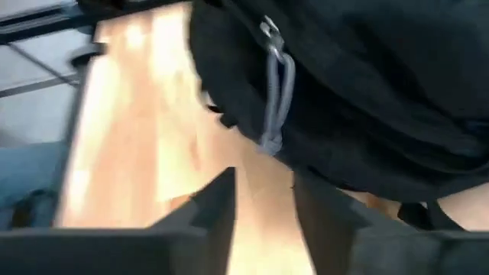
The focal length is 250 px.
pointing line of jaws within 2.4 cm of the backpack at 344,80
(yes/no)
no

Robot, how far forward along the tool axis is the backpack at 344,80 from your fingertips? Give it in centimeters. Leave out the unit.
2.2

